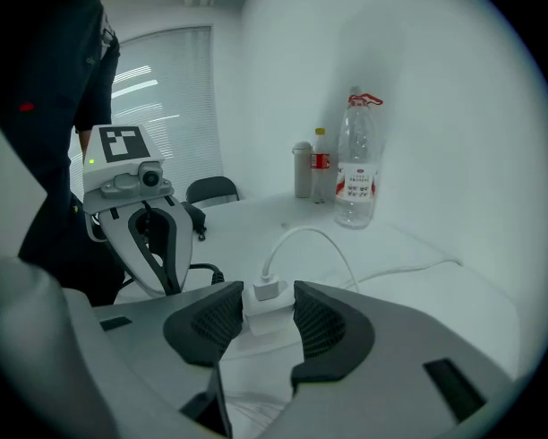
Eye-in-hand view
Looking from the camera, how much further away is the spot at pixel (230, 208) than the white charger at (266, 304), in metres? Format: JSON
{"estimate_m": 0.400}

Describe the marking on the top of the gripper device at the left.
It has a square black-and-white fiducial marker on it.

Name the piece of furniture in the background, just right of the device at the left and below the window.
A dark chair

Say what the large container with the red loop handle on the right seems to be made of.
It seems to be made of clear plastic.

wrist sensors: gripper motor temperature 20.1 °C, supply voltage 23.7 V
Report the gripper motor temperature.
The gripper motor temperature is 20.1 °C.

